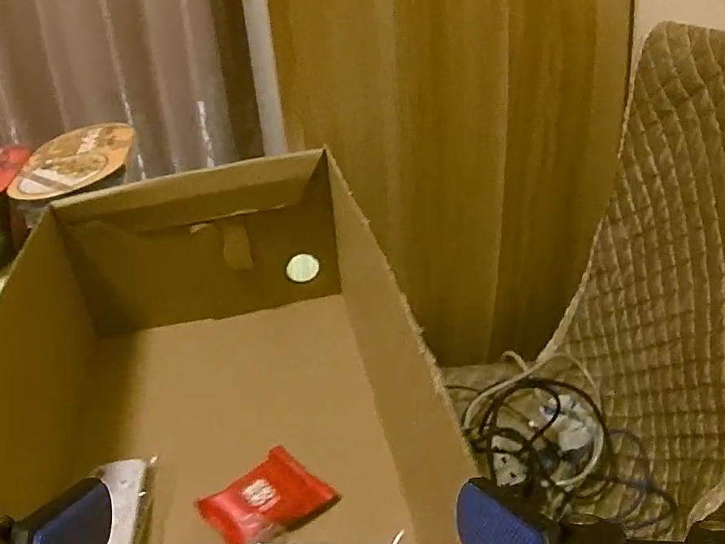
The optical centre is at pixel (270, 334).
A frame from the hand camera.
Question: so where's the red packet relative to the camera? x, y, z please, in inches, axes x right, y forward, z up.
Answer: [0.1, 13.0, -3.3]

